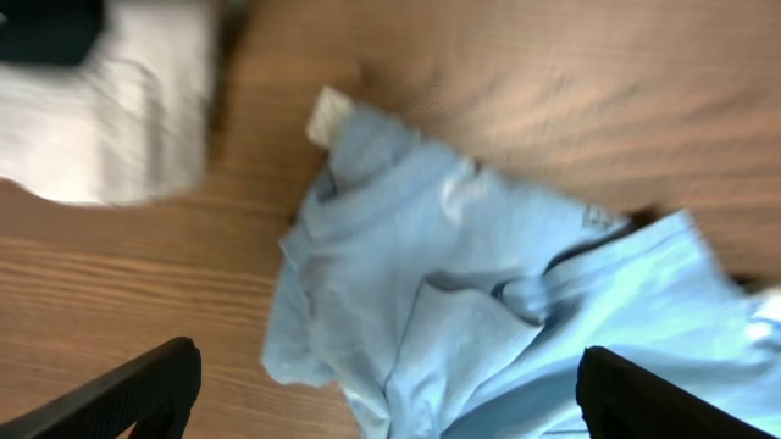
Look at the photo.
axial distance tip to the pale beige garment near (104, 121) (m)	0.07
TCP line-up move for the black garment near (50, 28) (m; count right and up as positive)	-0.10, 0.07
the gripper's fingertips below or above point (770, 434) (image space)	above
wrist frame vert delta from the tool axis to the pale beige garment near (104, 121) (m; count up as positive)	0.04
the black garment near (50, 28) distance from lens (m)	0.12
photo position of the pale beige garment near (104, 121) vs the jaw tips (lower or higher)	higher
